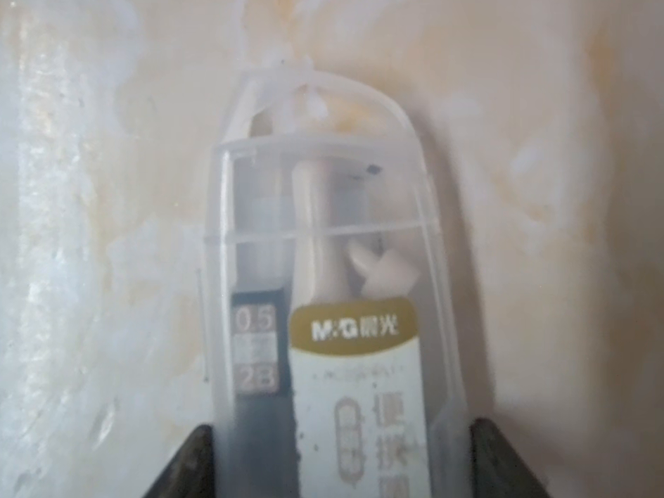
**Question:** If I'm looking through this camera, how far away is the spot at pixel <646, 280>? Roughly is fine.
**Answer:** Looks like 10cm.

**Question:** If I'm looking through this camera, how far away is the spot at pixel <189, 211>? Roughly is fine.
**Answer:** Looks like 10cm.

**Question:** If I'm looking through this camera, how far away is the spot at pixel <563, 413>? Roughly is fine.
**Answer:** Looks like 10cm.

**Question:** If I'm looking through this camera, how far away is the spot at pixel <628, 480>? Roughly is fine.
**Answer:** Looks like 10cm.

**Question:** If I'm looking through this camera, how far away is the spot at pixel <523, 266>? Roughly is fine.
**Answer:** Looks like 10cm.

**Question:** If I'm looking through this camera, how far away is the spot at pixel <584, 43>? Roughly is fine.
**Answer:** Looks like 9cm.

